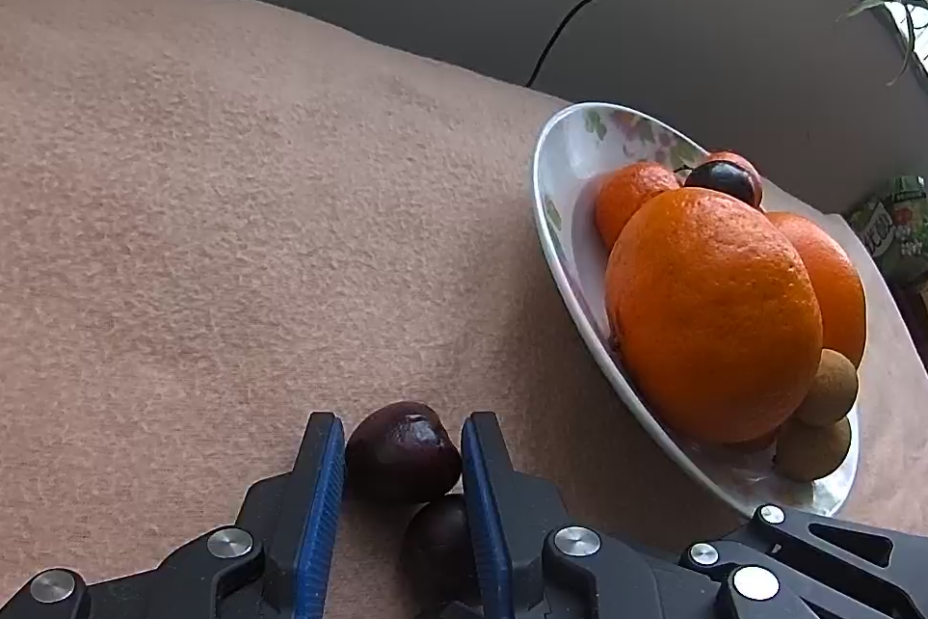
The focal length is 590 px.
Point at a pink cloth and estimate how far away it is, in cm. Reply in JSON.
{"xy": [10, 265], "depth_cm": 11.6}
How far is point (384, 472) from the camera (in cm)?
12.0
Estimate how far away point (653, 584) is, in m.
0.068
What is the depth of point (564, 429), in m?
0.160
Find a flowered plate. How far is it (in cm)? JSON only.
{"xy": [588, 139], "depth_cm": 21.2}
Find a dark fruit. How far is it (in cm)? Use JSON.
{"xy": [401, 456], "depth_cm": 12.0}
